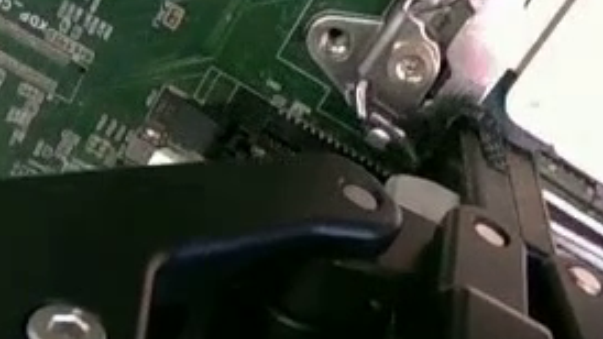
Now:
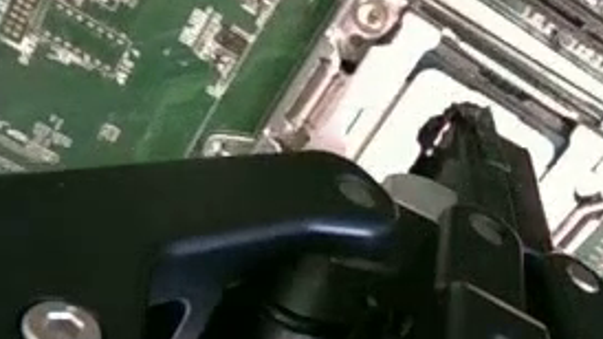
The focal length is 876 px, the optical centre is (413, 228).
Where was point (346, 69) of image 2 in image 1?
out of view
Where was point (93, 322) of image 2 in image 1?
on the gripper
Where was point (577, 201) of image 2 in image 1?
out of view
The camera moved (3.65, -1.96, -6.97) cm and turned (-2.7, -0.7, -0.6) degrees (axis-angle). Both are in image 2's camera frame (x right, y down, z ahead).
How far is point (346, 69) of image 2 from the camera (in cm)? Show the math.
In image 1: out of view, so can't triangulate
Depth by eye: about 20.4 cm
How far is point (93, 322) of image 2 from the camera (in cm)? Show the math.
In image 1: it moves with the camera, so can't triangulate
Depth by eye: about 7.7 cm
